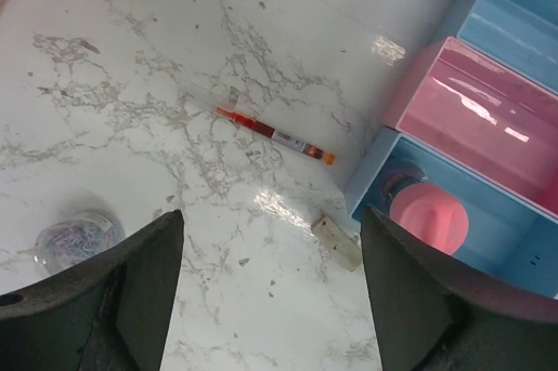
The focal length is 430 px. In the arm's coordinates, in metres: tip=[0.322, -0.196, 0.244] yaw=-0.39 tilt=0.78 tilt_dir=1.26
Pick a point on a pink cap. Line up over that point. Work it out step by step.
Pink cap: pixel (424, 208)
Going straight down, the gripper lands at: (292, 161)
Gap right in the image ≈ 0.082 m
Gap up in the image ≈ -0.016 m
Image right, in the arm's axes = (cos(yaw), sin(yaw)) = (cos(-0.39), sin(-0.39)) = (0.925, -0.380)
Image up, in the arm's axes = (-sin(yaw), cos(yaw)) = (0.380, 0.925)
Move = gap right · image right + gap up · image up = 0.082 · (0.925, -0.380) + (-0.016) · (0.380, 0.925) = (0.070, -0.046) m
Target = tip + move = (0.322, -0.196) + (0.070, -0.046) = (0.392, -0.242) m
Distance to move = √(0.070² + (-0.046)²) = 0.084 m
Lined up before moving (within 0.02 m)? 0.084 ≥ 0.02, so no
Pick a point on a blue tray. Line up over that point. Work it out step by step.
Blue tray: pixel (520, 246)
Going straight down, the gripper lands at: (292, 161)
Gap right in the image ≈ 0.201 m
Gap up in the image ≈ -0.073 m
Image right, in the arm's axes = (cos(yaw), sin(yaw)) = (cos(-0.39), sin(-0.39)) = (0.925, -0.380)
Image up, in the arm's axes = (-sin(yaw), cos(yaw)) = (0.380, 0.925)
Move = gap right · image right + gap up · image up = 0.201 · (0.925, -0.380) + (-0.073) · (0.380, 0.925) = (0.158, -0.144) m
Target = tip + move = (0.322, -0.196) + (0.158, -0.144) = (0.480, -0.340) m
Distance to move = √(0.158² + (-0.144)²) = 0.214 m
Lined up before moving (within 0.02 m)? 0.214 ≥ 0.02, so no
